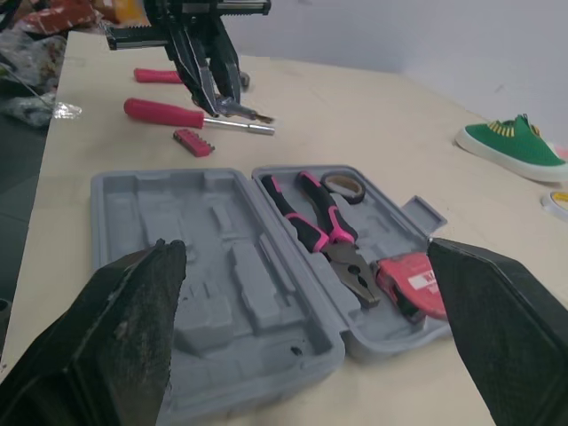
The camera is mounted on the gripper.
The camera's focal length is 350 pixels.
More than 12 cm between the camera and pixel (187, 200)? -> yes
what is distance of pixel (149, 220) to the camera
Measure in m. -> About 0.243 m.
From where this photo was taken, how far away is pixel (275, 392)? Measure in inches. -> Maybe 6.7 in.
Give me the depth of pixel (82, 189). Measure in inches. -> 10.6 in, roughly.
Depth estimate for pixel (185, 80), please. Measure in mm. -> Its depth is about 245 mm.
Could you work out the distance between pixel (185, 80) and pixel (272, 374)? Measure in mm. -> Around 200 mm.
